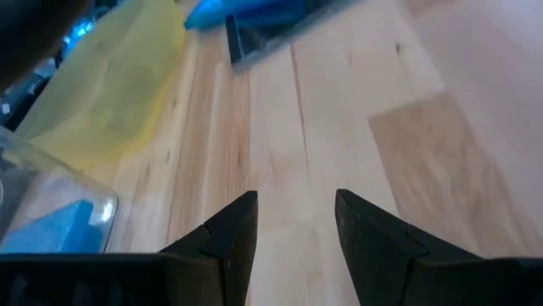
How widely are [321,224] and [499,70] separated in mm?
126

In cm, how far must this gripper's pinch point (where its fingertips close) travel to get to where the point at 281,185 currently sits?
7.1

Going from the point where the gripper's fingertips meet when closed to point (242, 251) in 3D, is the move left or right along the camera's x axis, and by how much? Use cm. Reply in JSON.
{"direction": "left", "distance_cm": 1.9}

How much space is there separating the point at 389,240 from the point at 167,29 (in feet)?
1.290

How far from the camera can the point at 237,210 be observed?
0.085m

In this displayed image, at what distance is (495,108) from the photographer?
13.6 cm

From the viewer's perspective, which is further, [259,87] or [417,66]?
[259,87]

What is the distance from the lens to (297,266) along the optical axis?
148mm

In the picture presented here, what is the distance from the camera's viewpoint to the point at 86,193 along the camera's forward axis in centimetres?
25.3

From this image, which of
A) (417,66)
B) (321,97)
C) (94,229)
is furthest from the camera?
(94,229)

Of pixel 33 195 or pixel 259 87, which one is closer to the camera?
pixel 259 87

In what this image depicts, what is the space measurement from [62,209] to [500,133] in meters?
0.337

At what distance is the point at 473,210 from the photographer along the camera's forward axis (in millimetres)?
120

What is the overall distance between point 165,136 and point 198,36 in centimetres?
17.6

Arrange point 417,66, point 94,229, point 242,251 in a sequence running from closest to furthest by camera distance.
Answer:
point 242,251 < point 417,66 < point 94,229

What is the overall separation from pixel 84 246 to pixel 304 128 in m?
0.210

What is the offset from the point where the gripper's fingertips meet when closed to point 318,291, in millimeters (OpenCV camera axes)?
(12, 48, 26)

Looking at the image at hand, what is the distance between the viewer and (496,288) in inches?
1.50

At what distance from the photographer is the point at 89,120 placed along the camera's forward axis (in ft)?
0.831

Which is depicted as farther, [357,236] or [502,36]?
[502,36]

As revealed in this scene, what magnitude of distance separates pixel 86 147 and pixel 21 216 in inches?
7.88

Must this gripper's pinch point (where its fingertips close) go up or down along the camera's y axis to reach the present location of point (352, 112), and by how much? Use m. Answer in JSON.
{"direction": "up", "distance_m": 0.047}

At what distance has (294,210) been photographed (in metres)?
0.166

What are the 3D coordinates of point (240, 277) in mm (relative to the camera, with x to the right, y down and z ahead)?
(-9, 34, 77)

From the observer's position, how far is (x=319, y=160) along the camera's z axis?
17.5 centimetres

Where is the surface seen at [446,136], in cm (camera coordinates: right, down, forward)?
(9.0, -1.0, 14.2)

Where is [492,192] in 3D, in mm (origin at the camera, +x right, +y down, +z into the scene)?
(96, 16, 120)
